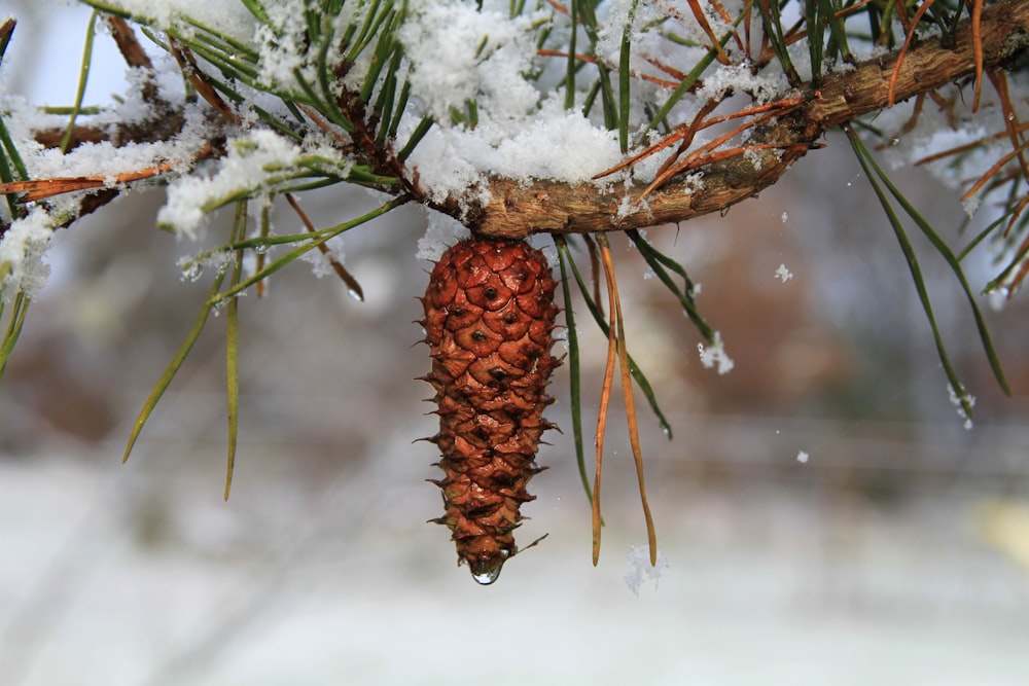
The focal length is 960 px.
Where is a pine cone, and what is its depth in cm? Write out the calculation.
Position in the image: (489, 390)
Opposite edges: (483, 581), (492, 242)
Span in the image = sqrt((492 - 483)**2 + (581 - 242)**2) = 339 px
Actual span ~ 5.4 cm
Depth = focal length * actual span / span in the image = 960 * 5.4 / 339 = 15.3 cm
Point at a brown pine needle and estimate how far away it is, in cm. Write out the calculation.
Position in the image: (629, 391)
Opposite edges: (604, 233), (653, 564)
Span in the image = sqrt((653 - 604)**2 + (564 - 233)**2) = 335 px
Actual span ~ 5.4 cm
Depth = focal length * actual span / span in the image = 960 * 5.4 / 335 = 15.5 cm
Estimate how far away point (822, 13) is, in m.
0.143
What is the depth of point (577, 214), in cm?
14.6
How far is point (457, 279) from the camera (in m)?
0.148
